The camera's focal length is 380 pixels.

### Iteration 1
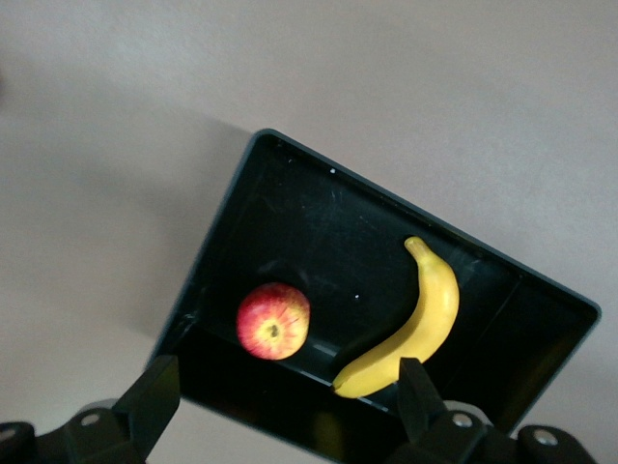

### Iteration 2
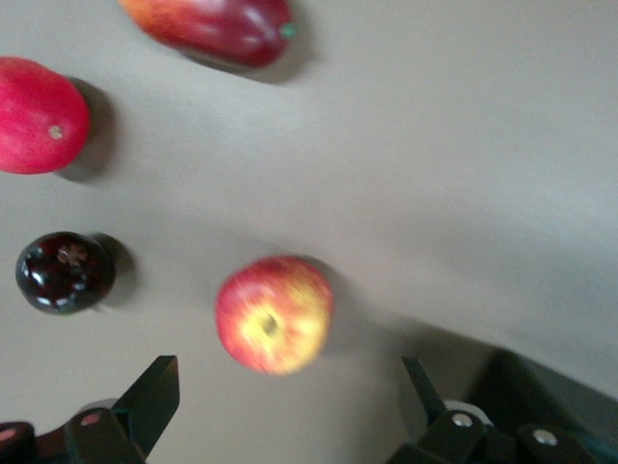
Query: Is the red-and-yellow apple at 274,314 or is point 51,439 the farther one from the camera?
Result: The red-and-yellow apple at 274,314
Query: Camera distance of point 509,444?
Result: About 0.102 meters
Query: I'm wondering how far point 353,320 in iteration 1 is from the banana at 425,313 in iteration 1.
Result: About 0.081 meters
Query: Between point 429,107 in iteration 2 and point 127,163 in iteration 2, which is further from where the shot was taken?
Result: Point 127,163 in iteration 2
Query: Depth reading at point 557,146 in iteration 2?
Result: About 0.234 meters
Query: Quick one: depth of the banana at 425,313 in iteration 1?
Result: About 0.374 meters
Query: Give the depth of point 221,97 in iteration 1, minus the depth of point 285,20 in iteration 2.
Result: 0.149 meters
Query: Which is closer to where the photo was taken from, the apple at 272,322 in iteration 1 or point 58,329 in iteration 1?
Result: The apple at 272,322 in iteration 1
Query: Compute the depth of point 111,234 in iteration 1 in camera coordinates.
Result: About 0.395 meters
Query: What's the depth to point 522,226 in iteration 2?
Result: About 0.246 meters
